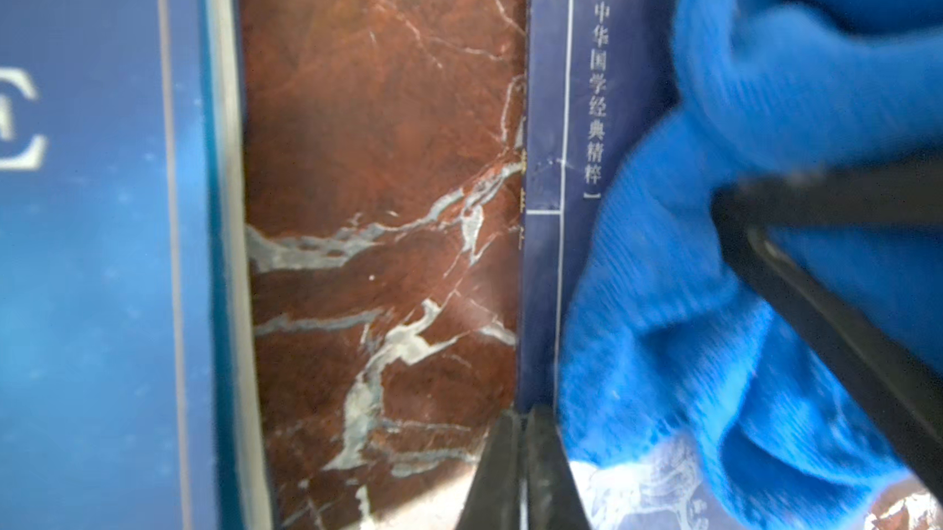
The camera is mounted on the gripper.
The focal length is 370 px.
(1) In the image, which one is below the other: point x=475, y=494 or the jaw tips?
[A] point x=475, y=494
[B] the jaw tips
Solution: A
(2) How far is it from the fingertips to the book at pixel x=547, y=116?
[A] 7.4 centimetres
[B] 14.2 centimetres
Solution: A
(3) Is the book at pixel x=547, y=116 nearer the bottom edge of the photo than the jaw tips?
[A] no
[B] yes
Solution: A
